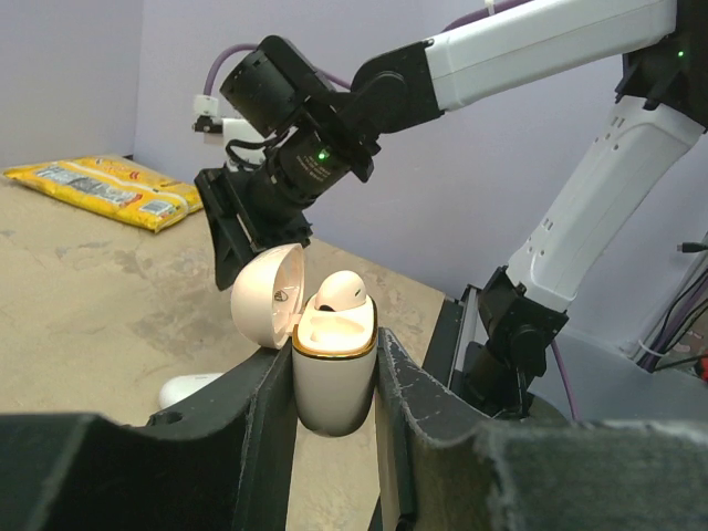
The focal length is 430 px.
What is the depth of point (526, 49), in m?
0.32
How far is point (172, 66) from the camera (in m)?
0.81
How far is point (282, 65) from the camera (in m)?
0.33
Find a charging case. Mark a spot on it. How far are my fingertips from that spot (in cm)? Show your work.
Where the fingertips would meet: at (337, 340), depth ≈ 14.8 cm
Charging case: at (333, 343), depth ≈ 11.2 cm
Forward = object depth − fingertip depth = 11.2 − 14.8 = -3.6 cm
Right of the fingertips ≈ 0.1 cm
Down from the fingertips ≈ -0.5 cm
Straight-line distance = √(forward² + right² + down²) = √((-3.6)² + 0.1² + (-0.5)²) = 3.6 cm
